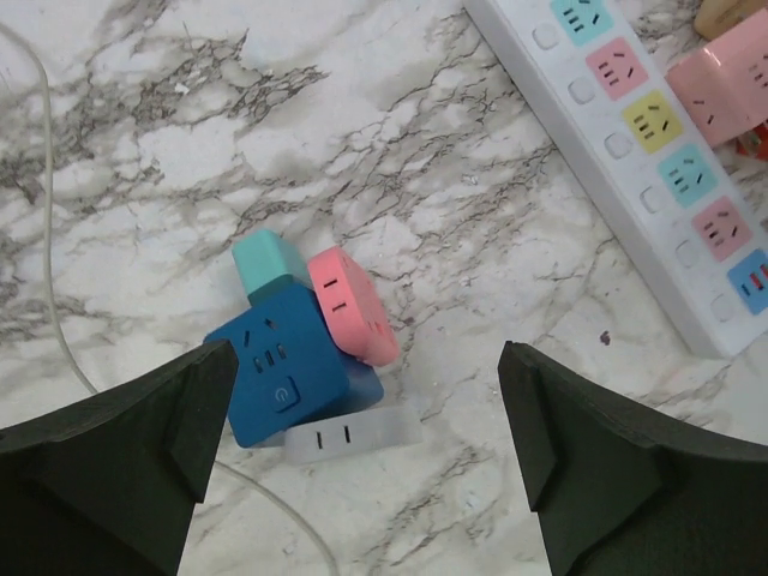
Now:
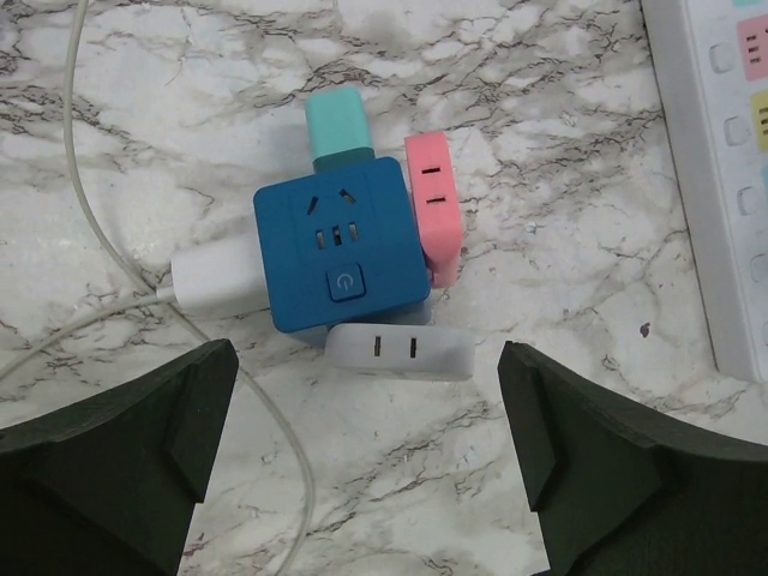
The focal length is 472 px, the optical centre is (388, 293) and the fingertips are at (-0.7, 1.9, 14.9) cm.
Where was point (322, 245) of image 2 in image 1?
[260, 369]
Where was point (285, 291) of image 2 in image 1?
[240, 415]
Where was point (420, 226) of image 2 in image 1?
[331, 331]
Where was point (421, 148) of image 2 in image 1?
[320, 266]
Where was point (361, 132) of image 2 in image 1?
[279, 263]
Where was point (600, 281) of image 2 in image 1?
[546, 308]
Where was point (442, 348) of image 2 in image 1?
[374, 428]
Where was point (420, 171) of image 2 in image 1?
[322, 286]
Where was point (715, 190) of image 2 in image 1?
[618, 199]
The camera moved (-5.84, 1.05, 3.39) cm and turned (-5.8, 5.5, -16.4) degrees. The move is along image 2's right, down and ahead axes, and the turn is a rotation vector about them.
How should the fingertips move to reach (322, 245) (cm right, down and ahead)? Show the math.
Same point in image 1: (260, 369)
Lens distortion: small
Without the rotation = (260, 369) rotated by (5.8, -5.5, 16.4) degrees = (202, 276)
Shift in x = 202 - 322 = -120 px
Pixels from centre = 202 - 388 = -186 px
Depth = (focal length * move right - pixels from centre * move ahead) / shift = (472 * (-5.84) - (-186) * 3.39) / (-120) = (-2756.48 - (-630.54)) / (-120) = -2125.94 / (-120) = 17.7 cm
Right of the camera = (x - centre x) * depth / focal length = (322 - 388) * 17.7 / 472 = -2.5 cm
Down from the camera = (y - centre y) * depth / focal length = (245 - 293) * 17.7 / 472 = -1.8 cm
From the fingertips = (right, down, depth) - fingertips = (-2.5, -1.8, 17.7) - (-0.7, 1.9, 14.9) = (-1.8, -3.7, 2.8) cm
Between the fingers? no
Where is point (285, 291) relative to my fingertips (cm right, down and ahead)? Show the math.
Same point in image 1: (240, 415)
Lens distortion: small
Without the rotation = (240, 415) rotated by (5.8, -5.5, 16.4) degrees = (169, 316)
Shift in x = 169 - 285 = -116 px
Pixels from centre = 169 - 388 = -219 px
Depth = (focal length * move right - pixels from centre * move ahead) / shift = (472 * (-5.84) - (-219) * 3.39) / (-116) = (-2756.48 - (-742.41)) / (-116) = -2014.07 / (-116) = 17.4 cm
Right of the camera = (x - centre x) * depth / focal length = (285 - 388) * 17.4 / 472 = -3.8 cm
Down from the camera = (y - centre y) * depth / focal length = (291 - 293) * 17.4 / 472 = -0.1 cm
From the fingertips = (right, down, depth) - fingertips = (-3.8, -0.1, 17.4) - (-0.7, 1.9, 14.9) = (-3.1, -2.0, 2.5) cm
Between the fingers? no
